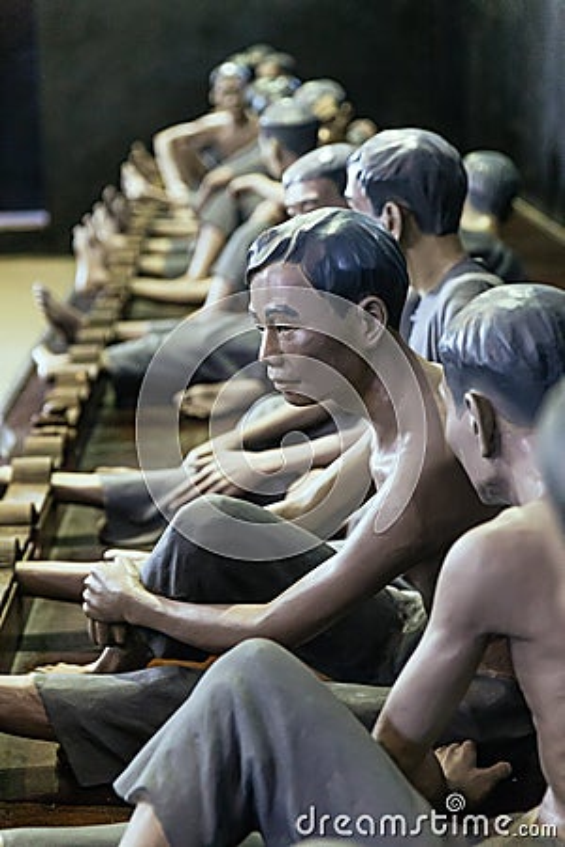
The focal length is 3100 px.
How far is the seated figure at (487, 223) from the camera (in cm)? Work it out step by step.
Edge pixels: (495, 151), (501, 280)
Actual size ≈ 37.1 cm
Size in the image = √((501 − 495)² + (280 − 151)²) = 129 px
Distance from the camera = focal length × actual size ÷ size in the image = 3100 × 37.1 ÷ 129 = 891.6 cm
